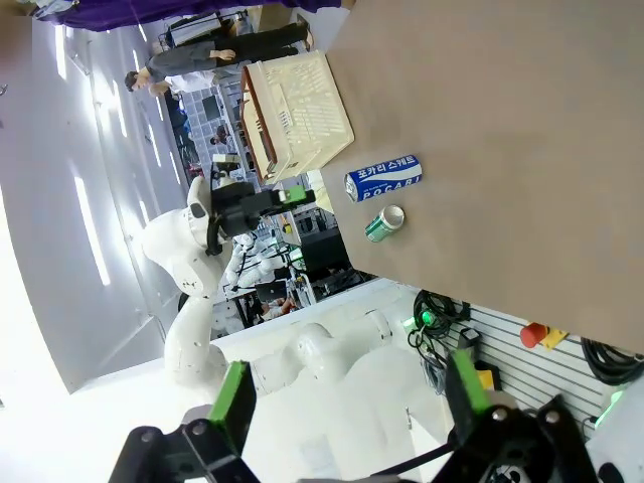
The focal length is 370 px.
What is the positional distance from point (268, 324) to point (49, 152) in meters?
2.296

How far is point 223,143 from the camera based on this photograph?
523.4cm

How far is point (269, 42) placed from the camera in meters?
2.534

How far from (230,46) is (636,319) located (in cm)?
292.4

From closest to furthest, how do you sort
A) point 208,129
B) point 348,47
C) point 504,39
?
point 504,39, point 348,47, point 208,129

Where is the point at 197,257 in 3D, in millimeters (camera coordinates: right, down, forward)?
(-232, 14, 629)

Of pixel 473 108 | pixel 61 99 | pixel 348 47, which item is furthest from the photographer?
pixel 61 99

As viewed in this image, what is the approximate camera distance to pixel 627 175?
0.797 feet

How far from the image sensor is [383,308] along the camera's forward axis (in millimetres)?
1048

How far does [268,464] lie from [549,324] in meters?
2.015

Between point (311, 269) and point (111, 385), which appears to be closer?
point (111, 385)

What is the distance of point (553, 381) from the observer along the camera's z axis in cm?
55.1

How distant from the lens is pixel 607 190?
271 mm

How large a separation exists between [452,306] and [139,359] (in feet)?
9.676

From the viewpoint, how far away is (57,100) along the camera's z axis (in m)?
2.565

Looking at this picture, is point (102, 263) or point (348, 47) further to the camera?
point (102, 263)

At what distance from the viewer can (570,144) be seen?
0.298 m

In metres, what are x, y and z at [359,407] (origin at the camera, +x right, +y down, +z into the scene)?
(0.195, 0.936, 2.029)

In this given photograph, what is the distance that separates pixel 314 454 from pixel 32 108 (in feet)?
10.733

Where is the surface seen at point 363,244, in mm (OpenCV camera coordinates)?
(102, -15, 1003)

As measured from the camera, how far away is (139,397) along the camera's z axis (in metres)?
1.733

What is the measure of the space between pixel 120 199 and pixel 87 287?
64.00 inches
